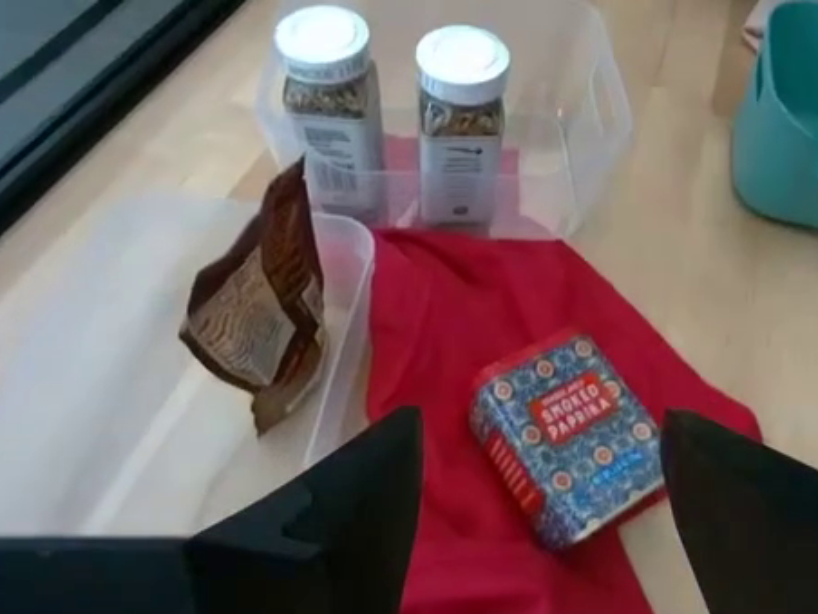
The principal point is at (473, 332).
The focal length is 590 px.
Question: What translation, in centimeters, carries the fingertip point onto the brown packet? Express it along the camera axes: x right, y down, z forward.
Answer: [-9.9, -1.8, 12.7]

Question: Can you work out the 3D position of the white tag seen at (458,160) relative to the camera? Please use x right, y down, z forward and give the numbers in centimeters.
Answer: [-0.8, -8.9, 30.3]

